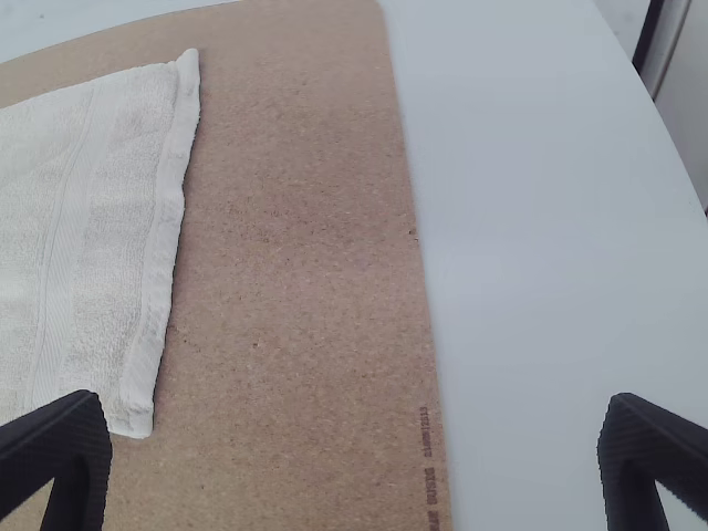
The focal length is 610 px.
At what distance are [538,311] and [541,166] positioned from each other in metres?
0.094

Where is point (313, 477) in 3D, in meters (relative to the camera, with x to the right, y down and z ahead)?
(-0.022, 0.089, 0.261)

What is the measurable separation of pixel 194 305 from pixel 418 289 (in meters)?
0.115

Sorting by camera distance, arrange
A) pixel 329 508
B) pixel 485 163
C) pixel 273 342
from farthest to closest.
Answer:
pixel 485 163 > pixel 273 342 > pixel 329 508

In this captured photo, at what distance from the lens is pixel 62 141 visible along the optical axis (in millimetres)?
367

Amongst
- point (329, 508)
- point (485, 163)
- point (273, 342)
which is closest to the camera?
point (329, 508)

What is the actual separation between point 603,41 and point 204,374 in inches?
14.29

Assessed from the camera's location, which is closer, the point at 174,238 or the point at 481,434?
the point at 481,434

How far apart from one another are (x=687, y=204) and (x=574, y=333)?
0.124m

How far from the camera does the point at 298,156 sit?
1.139 ft

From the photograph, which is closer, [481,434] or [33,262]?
[481,434]

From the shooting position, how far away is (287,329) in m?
0.296

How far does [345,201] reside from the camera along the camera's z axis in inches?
13.00

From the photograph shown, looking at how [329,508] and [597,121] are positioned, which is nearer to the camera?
[329,508]

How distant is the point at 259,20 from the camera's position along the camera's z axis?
16.31 inches

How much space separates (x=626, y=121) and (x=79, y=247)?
1.155 ft

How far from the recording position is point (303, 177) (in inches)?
13.37

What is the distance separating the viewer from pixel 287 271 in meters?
0.312

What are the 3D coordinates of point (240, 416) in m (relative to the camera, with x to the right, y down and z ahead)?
(-0.057, 0.064, 0.276)

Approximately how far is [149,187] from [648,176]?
0.302m

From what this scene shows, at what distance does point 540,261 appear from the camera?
0.308 m

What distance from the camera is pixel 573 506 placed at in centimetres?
24.8

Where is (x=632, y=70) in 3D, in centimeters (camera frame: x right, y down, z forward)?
(19.8, -15.4, 38.2)
